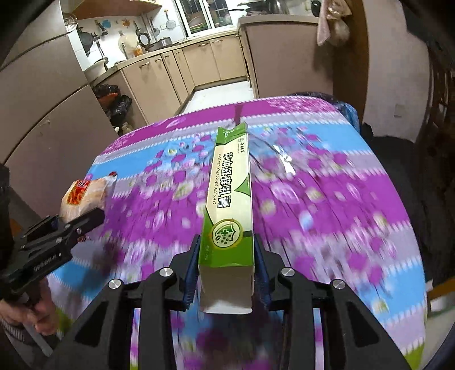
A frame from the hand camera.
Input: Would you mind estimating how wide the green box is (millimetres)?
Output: roughly 32 mm
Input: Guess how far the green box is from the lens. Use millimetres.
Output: Roughly 118 mm from the viewpoint.
